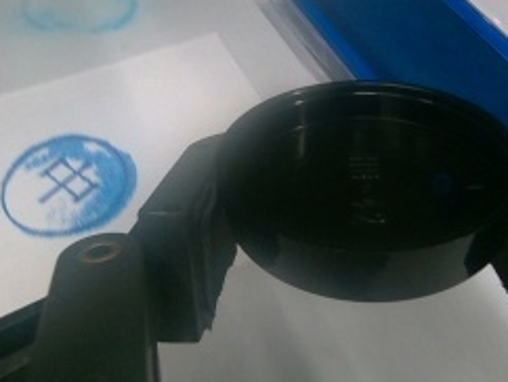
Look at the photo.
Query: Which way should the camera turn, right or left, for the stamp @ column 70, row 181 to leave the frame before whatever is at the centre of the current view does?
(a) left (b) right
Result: b
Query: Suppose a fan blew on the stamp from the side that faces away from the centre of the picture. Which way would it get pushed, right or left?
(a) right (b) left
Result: a
